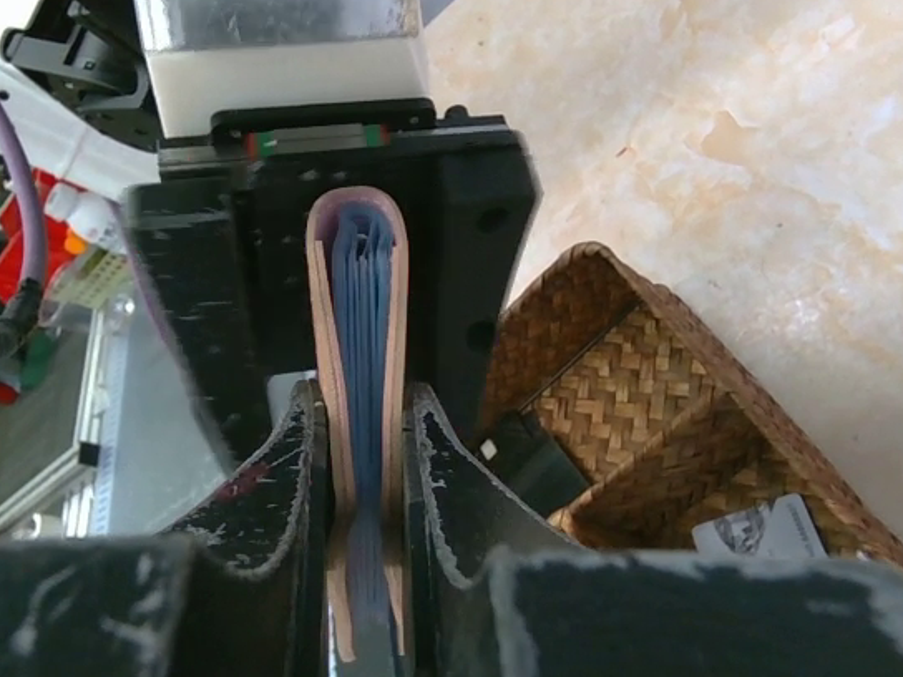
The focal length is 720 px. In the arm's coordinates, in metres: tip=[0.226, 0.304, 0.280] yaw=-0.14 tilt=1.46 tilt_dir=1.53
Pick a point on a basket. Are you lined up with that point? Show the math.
Basket: pixel (689, 450)
Where the gripper would land, going straight down: (789, 576)
Error right in the picture ≈ -0.013 m
Error up in the picture ≈ 0.048 m
Picture right, in the arm's axes = (cos(yaw), sin(yaw)) = (cos(-0.14), sin(-0.14)) = (0.990, -0.140)
Picture up, in the arm's axes = (-sin(yaw), cos(yaw)) = (0.140, 0.990)
Move = error right × picture right + error up × picture up = -0.013 × (0.990, -0.140) + 0.048 × (0.140, 0.990) = (-0.006, 0.049) m
Goal = tip + move = (0.226, 0.304) + (-0.006, 0.049) = (0.220, 0.353) m
Distance to move = √((-0.006)² + 0.049²) = 0.049 m
Lined up (within 0.02 m)? 0.049 ≥ 0.02, so no
